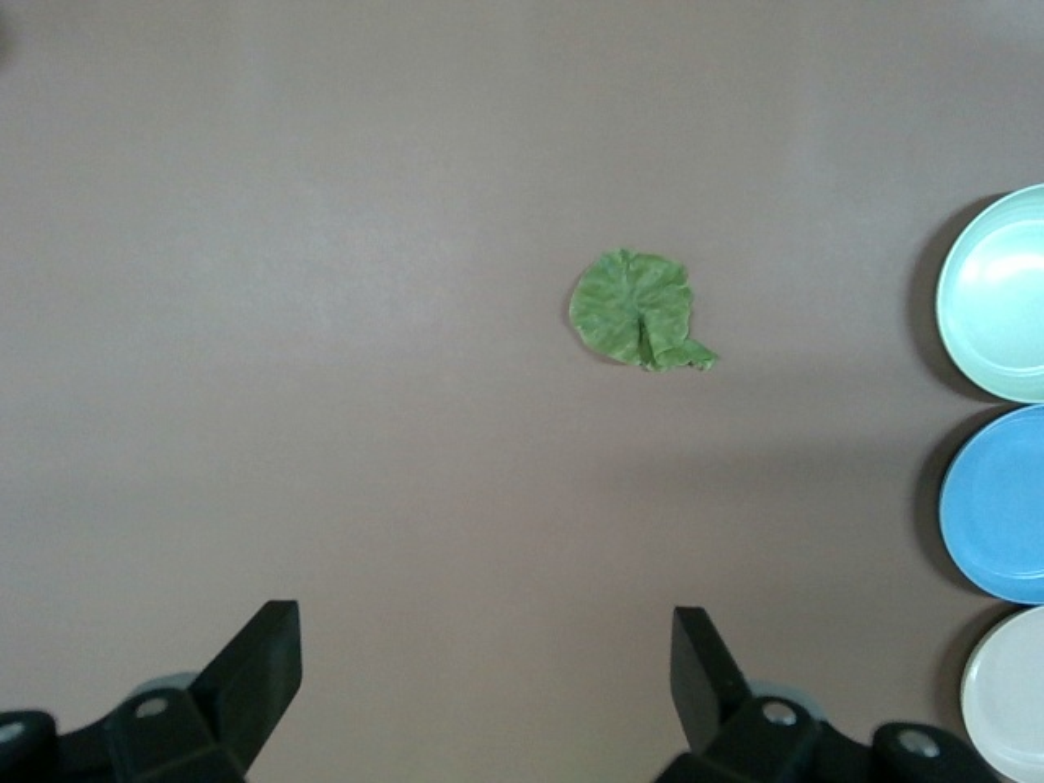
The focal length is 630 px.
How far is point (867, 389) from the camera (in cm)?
61.1
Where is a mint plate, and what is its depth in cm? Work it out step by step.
Location: (999, 292)
Edge pixels: (989, 206), (989, 392)
Size in pixels = 392 - 206 = 186 px
Actual size ≈ 17.0 cm
Depth = focal length * actual size / size in pixels = 630 * 17.0 / 186 = 57.6 cm
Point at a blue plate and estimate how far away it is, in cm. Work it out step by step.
Location: (999, 508)
Edge pixels: (990, 423), (990, 594)
Size in pixels = 594 - 423 = 171 px
Actual size ≈ 16.8 cm
Depth = focal length * actual size / size in pixels = 630 * 16.8 / 171 = 61.9 cm
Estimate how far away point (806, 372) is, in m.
0.61
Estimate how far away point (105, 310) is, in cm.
62.2
